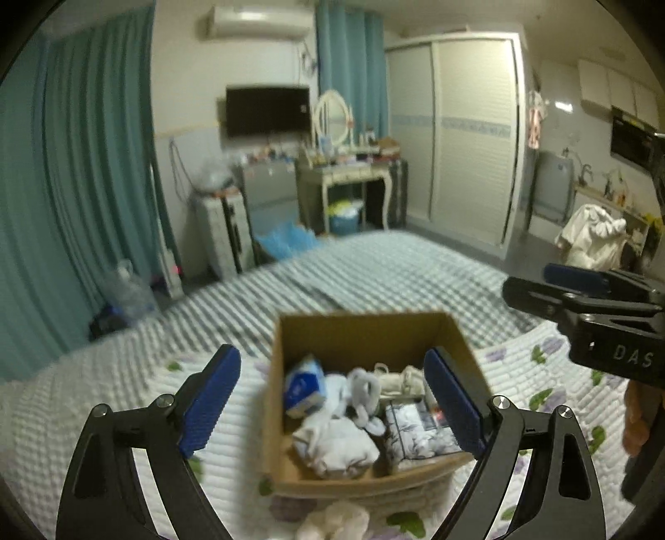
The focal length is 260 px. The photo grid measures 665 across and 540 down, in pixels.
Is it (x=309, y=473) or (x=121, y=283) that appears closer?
(x=309, y=473)

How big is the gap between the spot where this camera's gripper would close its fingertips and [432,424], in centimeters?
18.2

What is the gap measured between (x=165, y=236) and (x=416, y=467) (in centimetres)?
200.5

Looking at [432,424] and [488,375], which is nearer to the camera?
[432,424]

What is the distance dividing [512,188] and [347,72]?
5.886ft

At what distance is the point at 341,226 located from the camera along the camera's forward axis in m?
2.060

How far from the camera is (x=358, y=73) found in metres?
1.895

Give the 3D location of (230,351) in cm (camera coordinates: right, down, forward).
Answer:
(-4.5, 3.3, 10.7)

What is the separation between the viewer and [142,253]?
1.592 meters

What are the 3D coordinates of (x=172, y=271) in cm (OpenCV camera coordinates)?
(-114.6, -5.7, 161.2)

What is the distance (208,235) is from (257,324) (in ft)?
4.557

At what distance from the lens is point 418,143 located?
2181mm

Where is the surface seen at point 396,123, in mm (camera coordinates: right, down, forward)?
(702, -1648, 2281)

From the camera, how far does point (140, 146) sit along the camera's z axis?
1273 millimetres

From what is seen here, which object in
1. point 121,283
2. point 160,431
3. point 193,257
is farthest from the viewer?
point 193,257

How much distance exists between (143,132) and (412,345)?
207.2cm

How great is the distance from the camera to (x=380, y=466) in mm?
223

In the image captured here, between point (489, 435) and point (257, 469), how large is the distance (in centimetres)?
26.2

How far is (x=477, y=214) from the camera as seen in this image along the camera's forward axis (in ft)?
6.485

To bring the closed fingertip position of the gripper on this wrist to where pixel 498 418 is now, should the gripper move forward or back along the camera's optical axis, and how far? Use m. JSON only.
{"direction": "back", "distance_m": 0.069}

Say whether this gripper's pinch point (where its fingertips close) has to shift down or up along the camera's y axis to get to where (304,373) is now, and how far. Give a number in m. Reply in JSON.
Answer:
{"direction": "down", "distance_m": 0.073}

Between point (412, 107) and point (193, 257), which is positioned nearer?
point (193, 257)

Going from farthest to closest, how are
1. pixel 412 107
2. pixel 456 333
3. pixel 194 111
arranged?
pixel 412 107, pixel 194 111, pixel 456 333

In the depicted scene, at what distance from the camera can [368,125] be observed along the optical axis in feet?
7.286

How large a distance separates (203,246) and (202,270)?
210mm

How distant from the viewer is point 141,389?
0.902ft

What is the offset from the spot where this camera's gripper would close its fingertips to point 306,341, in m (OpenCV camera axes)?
(-0.028, 0.039, 0.167)
